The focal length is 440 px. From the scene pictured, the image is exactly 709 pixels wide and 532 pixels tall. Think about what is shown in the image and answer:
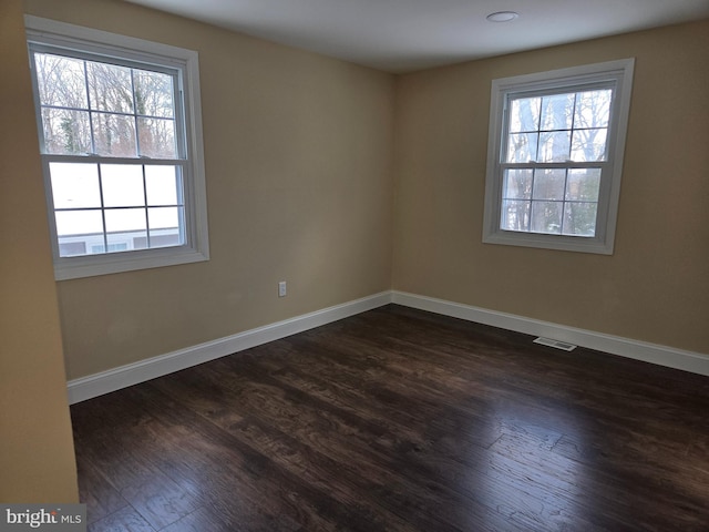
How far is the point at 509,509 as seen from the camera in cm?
188

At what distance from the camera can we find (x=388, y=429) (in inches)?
97.7

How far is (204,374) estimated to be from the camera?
317 centimetres

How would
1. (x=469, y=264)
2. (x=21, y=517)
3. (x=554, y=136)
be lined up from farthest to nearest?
(x=469, y=264)
(x=554, y=136)
(x=21, y=517)

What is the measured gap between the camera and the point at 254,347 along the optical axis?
12.0 feet

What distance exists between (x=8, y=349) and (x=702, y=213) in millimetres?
3909

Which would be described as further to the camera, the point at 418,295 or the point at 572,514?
the point at 418,295

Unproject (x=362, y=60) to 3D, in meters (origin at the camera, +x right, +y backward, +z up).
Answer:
(0.08, -4.04, 1.87)

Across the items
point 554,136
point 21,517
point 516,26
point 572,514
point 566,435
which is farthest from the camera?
point 554,136

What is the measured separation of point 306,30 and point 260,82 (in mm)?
526

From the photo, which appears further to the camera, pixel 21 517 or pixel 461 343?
pixel 461 343

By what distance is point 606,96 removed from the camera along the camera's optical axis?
11.3 feet

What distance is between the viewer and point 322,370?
3244mm

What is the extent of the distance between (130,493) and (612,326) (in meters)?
3.51

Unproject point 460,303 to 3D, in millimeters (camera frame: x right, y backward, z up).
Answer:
(1072, -4488, -376)

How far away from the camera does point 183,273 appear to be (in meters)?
3.18

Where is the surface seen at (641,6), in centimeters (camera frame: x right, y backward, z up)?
(174, -268, 157)

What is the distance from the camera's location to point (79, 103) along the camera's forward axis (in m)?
2.59

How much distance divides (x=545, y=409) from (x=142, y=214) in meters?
2.88

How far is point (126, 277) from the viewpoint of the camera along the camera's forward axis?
114 inches

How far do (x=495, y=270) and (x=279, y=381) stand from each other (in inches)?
90.9

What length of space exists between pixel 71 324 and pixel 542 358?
10.9 feet
